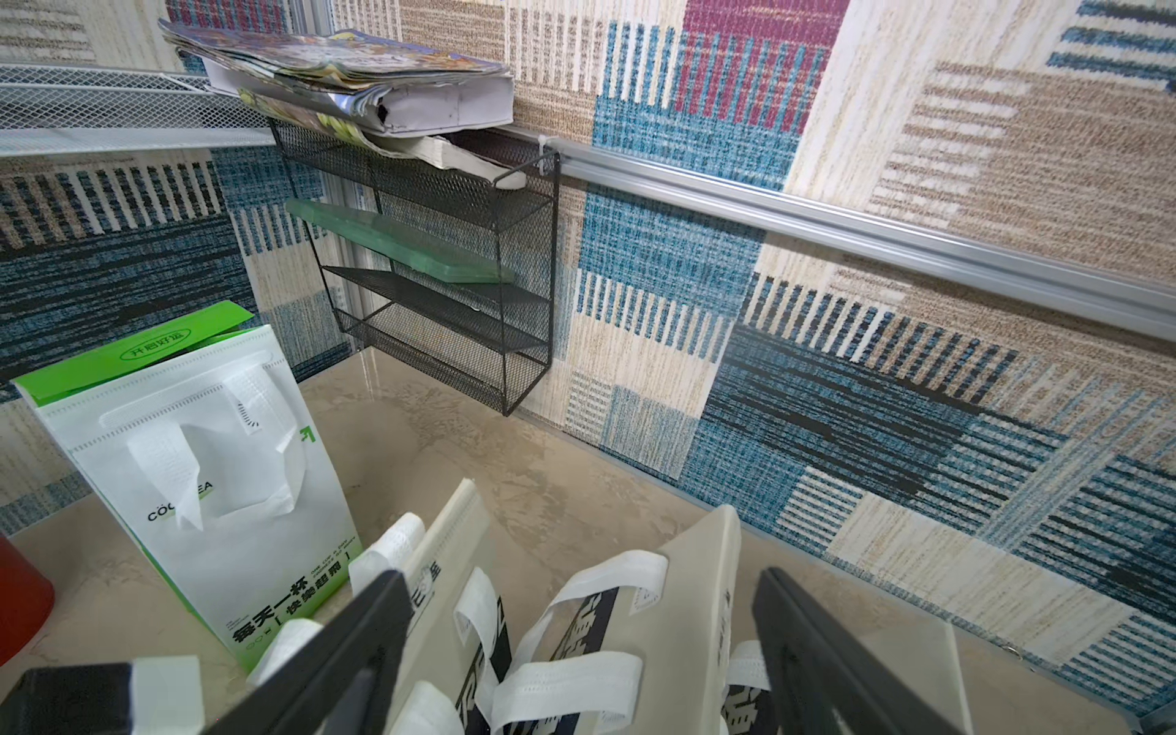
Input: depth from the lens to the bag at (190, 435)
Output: 28 cm.
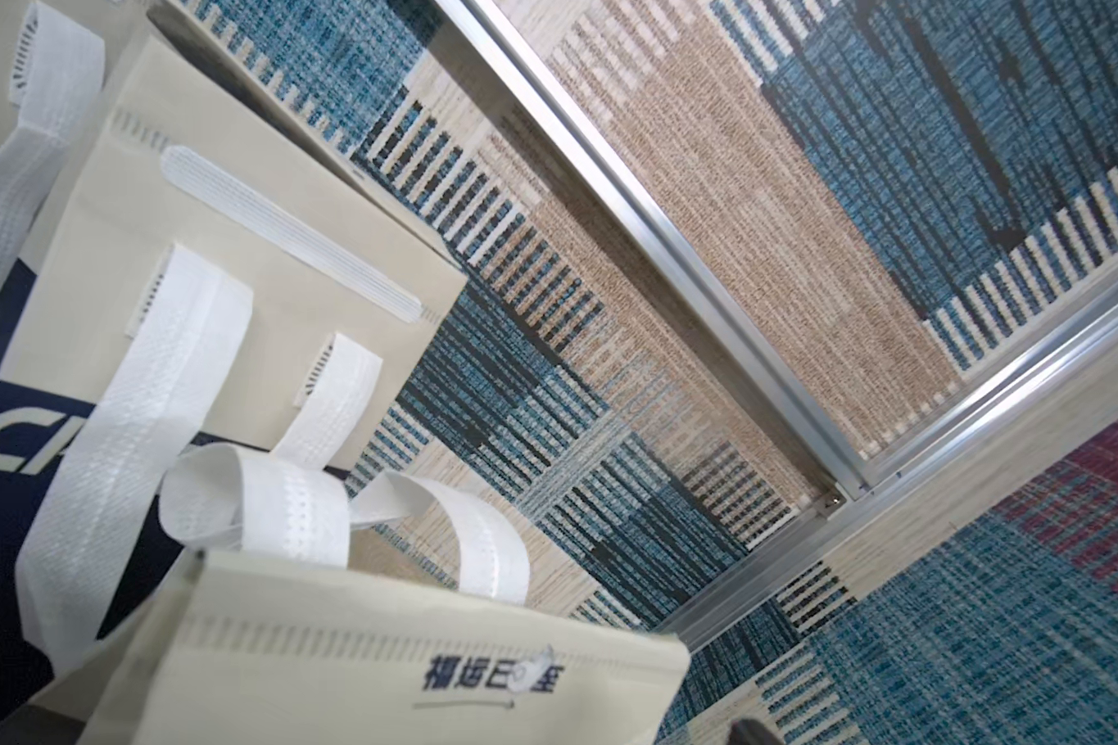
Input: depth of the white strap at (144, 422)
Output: 15 cm.
